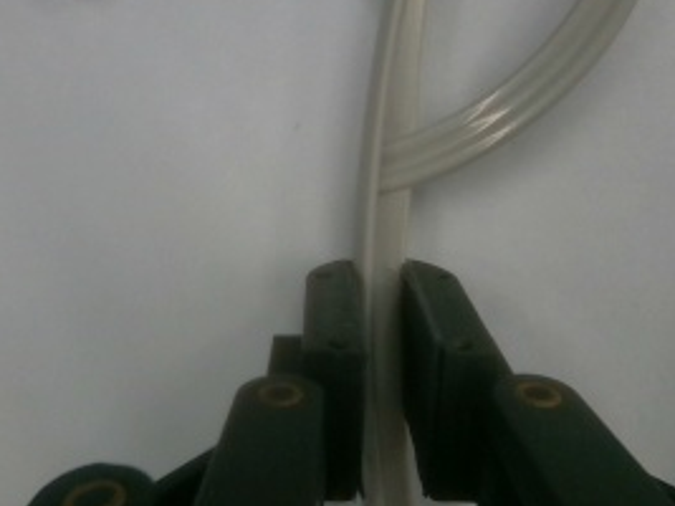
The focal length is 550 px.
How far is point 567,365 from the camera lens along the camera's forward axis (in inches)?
4.40

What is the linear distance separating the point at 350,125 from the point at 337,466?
72 mm

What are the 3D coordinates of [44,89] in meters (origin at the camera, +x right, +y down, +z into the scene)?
(-0.065, -0.036, 0.121)

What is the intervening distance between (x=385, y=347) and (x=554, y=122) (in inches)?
2.47

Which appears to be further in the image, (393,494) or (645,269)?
(645,269)

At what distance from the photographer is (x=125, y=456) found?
0.111 meters

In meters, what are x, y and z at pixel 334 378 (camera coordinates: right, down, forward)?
(0.000, 0.016, 0.072)

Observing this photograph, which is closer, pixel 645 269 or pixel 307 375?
pixel 307 375

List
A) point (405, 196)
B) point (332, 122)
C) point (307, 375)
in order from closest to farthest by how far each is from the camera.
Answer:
point (307, 375) < point (405, 196) < point (332, 122)

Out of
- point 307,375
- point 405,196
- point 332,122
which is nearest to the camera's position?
point 307,375

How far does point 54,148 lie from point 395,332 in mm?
85

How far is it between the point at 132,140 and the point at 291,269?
0.045 m

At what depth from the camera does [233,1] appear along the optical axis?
122mm

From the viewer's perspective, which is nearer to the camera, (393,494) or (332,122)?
(393,494)

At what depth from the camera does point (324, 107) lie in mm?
119

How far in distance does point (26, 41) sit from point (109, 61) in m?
0.020

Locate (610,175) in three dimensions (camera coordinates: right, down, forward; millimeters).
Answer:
(57, -16, 116)

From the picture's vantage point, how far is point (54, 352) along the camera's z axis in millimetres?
114

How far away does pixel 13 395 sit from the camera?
0.113 meters

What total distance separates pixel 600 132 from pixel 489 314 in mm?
45

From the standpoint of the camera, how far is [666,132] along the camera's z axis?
0.383 ft

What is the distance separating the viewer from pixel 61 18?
122mm

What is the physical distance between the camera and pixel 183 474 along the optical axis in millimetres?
63
